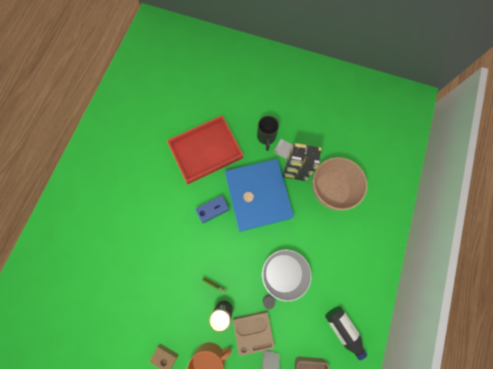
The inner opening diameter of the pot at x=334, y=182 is 6.0 inches.
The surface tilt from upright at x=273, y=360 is 32 degrees.
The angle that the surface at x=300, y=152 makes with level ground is 0 degrees.
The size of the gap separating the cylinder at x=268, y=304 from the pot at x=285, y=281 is 0.4 inches.
